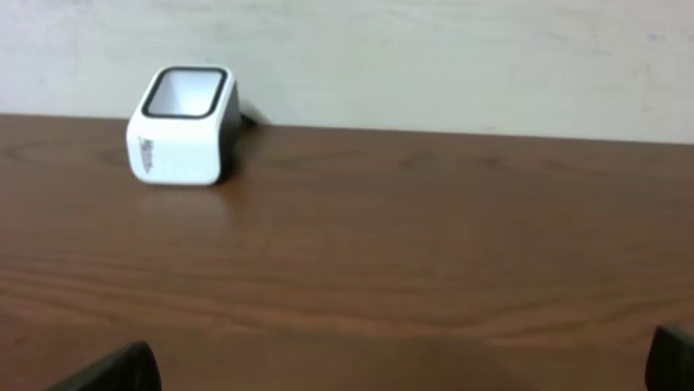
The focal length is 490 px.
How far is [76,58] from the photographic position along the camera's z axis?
604 millimetres

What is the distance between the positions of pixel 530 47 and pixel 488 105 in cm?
7.9

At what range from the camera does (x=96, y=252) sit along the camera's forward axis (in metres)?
0.40

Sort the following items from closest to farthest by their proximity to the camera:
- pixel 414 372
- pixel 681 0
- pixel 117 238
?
pixel 414 372
pixel 117 238
pixel 681 0

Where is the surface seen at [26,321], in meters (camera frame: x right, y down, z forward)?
(-0.212, 0.084, 0.339)

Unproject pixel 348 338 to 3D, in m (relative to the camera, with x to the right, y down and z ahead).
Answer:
(0.002, 0.094, 0.318)

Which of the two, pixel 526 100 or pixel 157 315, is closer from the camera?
pixel 157 315

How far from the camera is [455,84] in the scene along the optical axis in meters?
0.56

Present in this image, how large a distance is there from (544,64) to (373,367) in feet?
1.32

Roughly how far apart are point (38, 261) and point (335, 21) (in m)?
0.36

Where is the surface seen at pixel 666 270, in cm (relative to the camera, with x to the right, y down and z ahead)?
(25.9, 6.1, 36.7)

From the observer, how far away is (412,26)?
20.84 inches

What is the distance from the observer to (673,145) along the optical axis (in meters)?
0.57

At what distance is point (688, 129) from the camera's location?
1.786ft

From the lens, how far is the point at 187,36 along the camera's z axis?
1.871ft

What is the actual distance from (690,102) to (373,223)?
0.41 m

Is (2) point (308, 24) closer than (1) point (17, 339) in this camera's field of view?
No

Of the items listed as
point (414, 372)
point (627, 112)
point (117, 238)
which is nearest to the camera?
point (414, 372)

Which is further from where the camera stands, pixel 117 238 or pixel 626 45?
pixel 626 45

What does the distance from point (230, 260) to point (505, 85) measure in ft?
1.19

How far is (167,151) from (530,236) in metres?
0.34

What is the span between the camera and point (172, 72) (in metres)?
0.51

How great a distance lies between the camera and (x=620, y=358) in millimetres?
294
